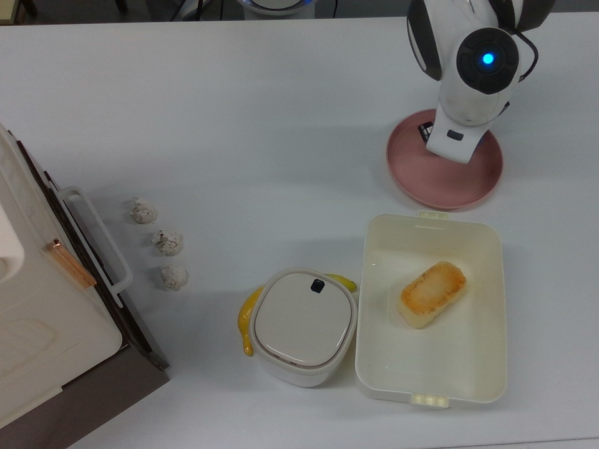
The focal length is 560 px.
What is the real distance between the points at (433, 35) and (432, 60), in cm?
2.8
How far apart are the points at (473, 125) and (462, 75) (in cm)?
13.4
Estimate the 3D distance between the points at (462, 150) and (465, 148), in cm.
0.5
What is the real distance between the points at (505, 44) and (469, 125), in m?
0.146
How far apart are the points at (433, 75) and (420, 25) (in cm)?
6.3
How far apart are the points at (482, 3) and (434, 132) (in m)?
0.179
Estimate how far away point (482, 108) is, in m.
0.665
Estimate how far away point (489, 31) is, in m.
0.621
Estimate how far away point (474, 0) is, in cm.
65.8
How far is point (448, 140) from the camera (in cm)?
76.8
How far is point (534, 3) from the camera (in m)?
0.660
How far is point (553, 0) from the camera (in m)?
0.677
